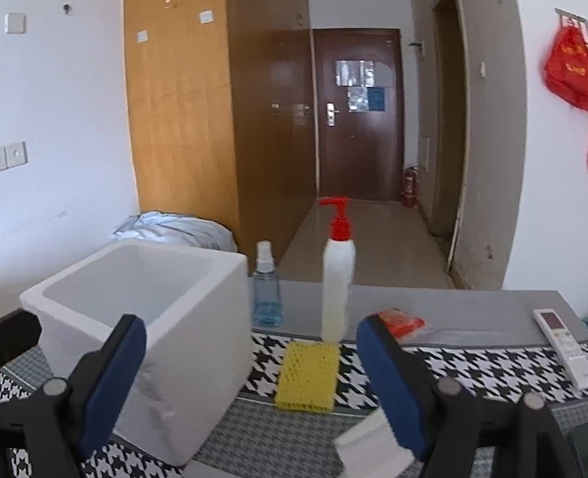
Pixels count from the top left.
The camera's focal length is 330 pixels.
the surface at (191, 184) depth - 1.55m
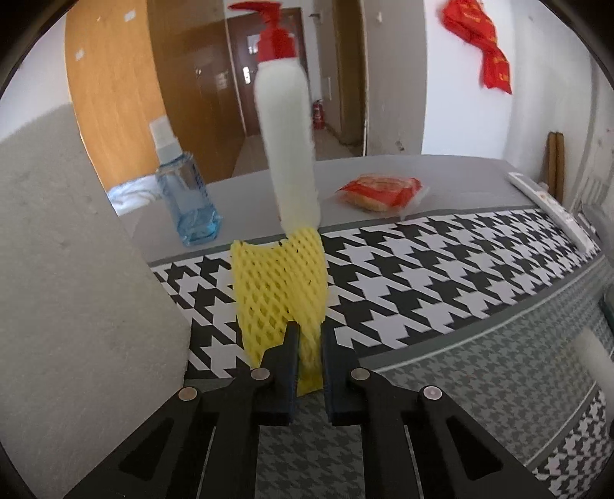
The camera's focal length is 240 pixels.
the surface at (299, 331) depth - 0.12m
